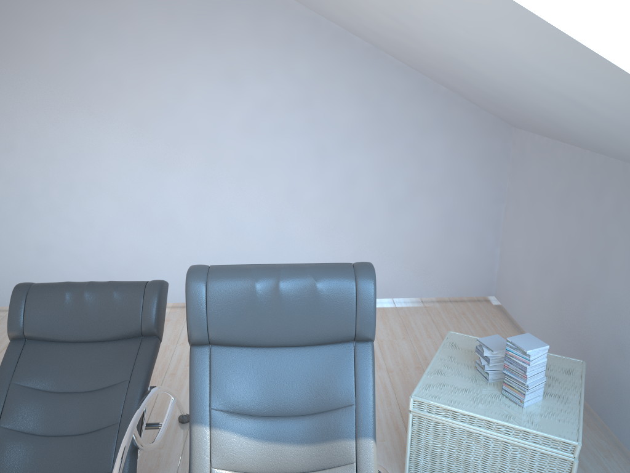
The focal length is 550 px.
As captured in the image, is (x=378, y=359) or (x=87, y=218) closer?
(x=378, y=359)

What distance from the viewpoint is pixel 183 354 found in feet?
12.9

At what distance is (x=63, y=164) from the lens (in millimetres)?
4230

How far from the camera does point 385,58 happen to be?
162 inches

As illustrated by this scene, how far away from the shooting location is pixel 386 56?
161 inches

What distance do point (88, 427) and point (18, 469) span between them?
0.99ft

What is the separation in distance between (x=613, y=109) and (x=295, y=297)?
130 cm

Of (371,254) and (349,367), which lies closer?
(349,367)

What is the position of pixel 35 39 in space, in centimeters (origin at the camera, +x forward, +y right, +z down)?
(394, -202, -142)

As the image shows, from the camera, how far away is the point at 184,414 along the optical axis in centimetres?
314

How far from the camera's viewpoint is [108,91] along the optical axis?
161 inches

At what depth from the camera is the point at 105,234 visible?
4423mm

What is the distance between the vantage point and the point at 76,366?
8.45 feet

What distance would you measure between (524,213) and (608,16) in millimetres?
2966

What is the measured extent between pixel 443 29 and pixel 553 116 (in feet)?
3.07

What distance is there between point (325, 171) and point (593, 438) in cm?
256

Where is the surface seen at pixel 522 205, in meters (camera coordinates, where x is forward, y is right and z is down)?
(4.19, 1.59, -0.24)

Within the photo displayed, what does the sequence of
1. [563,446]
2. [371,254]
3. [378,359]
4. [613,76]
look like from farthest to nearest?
[371,254] → [378,359] → [563,446] → [613,76]

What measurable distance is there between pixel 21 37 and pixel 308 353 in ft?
11.0

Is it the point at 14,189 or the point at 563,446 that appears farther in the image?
the point at 14,189

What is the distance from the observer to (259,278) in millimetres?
2083

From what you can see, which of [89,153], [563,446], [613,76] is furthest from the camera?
[89,153]

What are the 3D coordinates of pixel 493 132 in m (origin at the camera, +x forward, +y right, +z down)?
(4.32, 1.41, -0.82)
